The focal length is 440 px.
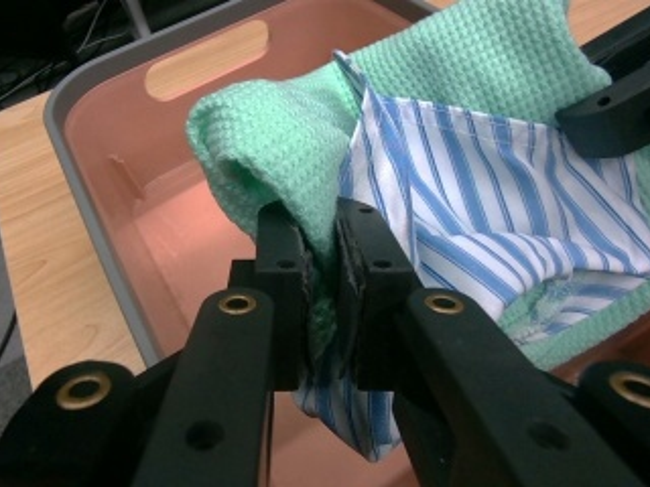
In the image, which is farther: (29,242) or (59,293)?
(29,242)

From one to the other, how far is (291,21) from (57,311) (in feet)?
0.735

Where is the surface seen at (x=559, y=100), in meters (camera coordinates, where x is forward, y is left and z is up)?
(0.122, -0.062, 0.038)

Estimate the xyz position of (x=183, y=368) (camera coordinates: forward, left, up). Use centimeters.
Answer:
(5.9, 1.9, -1.7)

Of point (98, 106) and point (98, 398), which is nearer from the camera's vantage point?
point (98, 398)

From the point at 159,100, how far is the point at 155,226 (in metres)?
0.076

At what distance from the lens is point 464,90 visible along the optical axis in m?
0.130

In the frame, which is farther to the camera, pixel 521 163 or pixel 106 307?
pixel 106 307

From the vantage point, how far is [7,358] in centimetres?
92.1

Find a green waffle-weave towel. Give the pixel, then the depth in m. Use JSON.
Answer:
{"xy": [482, 70], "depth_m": 0.127}

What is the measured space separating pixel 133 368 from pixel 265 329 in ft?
0.595

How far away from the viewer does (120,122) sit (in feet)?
0.805

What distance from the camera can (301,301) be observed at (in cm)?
8.1

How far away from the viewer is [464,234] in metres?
0.114

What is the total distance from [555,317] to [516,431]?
9.5 cm

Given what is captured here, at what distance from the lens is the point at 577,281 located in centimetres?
13.4

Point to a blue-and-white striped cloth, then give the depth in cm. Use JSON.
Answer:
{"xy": [504, 191], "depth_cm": 12.5}

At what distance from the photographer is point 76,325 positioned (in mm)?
233

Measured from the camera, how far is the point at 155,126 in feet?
0.860
